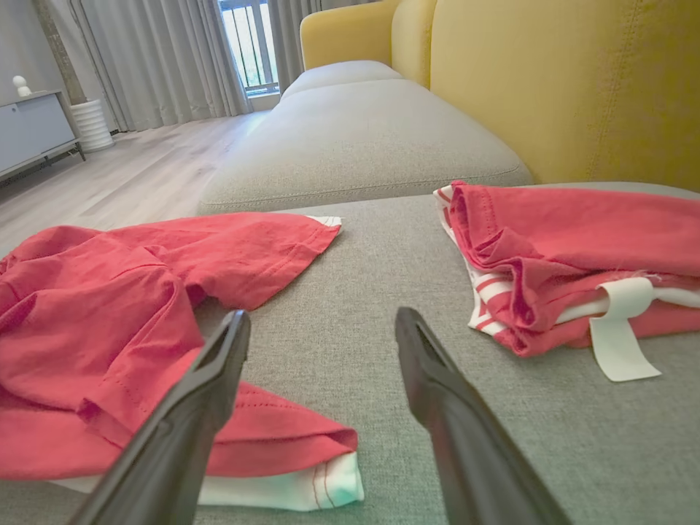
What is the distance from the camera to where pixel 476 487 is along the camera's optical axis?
0.060 metres

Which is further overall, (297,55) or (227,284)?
(297,55)

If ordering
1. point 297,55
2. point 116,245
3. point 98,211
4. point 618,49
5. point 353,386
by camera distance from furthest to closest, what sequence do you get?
point 297,55, point 98,211, point 618,49, point 116,245, point 353,386

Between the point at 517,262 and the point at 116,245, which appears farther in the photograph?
the point at 116,245

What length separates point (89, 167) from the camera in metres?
2.381

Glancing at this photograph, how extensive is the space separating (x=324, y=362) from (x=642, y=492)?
0.140 metres

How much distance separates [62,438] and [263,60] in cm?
386.3

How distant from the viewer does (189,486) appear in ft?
0.203

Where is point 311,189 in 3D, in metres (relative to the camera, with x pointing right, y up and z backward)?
(-0.060, 0.113, -0.561)

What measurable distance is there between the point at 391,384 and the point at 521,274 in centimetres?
8.6

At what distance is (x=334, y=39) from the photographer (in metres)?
2.429

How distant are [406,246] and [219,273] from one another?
0.477 feet

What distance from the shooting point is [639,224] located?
23.2cm

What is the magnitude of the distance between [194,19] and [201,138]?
124.8 centimetres

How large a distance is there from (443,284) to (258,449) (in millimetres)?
157

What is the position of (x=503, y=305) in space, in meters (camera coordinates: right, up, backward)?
(0.081, -0.023, -0.197)

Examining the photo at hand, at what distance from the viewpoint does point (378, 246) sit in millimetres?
294

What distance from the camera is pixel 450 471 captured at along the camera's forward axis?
2.63 inches

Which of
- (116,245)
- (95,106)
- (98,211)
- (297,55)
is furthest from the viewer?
(297,55)

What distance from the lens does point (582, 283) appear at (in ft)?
0.630

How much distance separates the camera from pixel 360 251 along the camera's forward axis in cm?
28.9

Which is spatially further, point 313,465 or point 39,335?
point 39,335

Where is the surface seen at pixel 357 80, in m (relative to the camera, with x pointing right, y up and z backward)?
(0.028, 0.732, -1.511)
